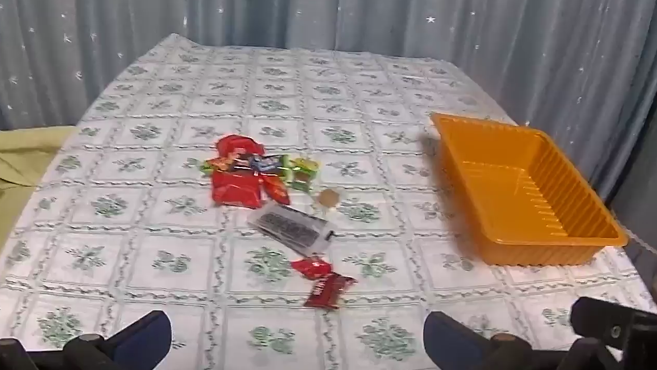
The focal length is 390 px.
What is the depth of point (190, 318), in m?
0.33
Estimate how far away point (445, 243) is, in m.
0.42
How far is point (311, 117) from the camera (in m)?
0.62
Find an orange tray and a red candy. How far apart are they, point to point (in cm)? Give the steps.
Orange tray: pixel (530, 209), depth ≈ 48.0 cm
Red candy: pixel (231, 188), depth ≈ 42.9 cm
Gap across the image ≈ 40.7 cm
Depth gap = 48.0 - 42.9 = 5.1 cm
Distance = sqrt(gap across the image^2 + depth gap^2) = sqrt(40.7^2 + 5.1^2) = 41.0 cm
